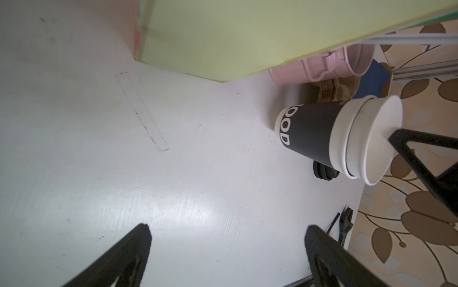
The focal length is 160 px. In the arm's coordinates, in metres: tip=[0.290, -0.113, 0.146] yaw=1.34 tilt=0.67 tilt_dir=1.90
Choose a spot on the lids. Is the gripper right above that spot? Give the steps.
Lids: pixel (322, 171)
Where the gripper would land: (167, 173)
Offset right in the image ≈ 0.347 m
Offset up in the image ≈ -0.049 m
Image right, in the arm's axes = (cos(yaw), sin(yaw)) = (cos(1.34), sin(1.34)) = (0.229, 0.973)
Image up, in the arm's axes = (-sin(yaw), cos(yaw)) = (-0.973, 0.229)
Move = offset right × image right + offset up × image up = 0.347 × (0.229, 0.973) + (-0.049) × (-0.973, 0.229) = (0.127, 0.326) m
Goal = tip + move = (0.290, -0.113) + (0.127, 0.326) = (0.417, 0.213) m
Length of the move = √(0.127² + 0.326²) = 0.350 m
Lined up (within 0.02 m)? 0.350 ≥ 0.02, so no
